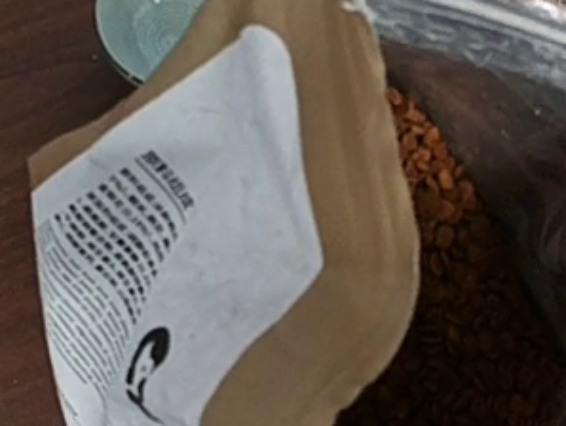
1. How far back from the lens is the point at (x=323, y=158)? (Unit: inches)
4.6 in
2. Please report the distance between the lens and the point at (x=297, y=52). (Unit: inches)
4.6 in
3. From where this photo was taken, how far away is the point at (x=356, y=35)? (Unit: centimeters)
10.8 cm
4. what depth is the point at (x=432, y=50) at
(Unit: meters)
0.132 m
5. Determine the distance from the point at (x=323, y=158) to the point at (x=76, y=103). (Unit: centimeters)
31.9 cm
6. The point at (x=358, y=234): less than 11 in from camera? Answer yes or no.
yes
